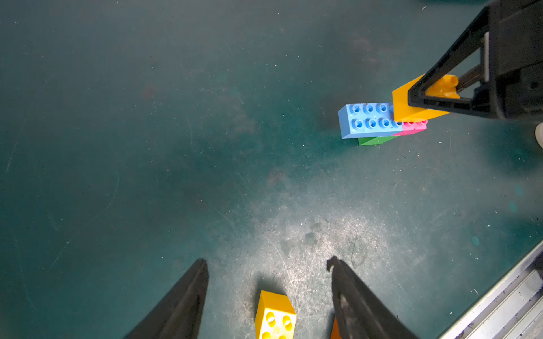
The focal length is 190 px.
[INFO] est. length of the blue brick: 5.6 cm
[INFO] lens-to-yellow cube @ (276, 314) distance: 17.6 cm
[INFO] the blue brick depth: 20.2 cm
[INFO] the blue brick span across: 3.3 cm
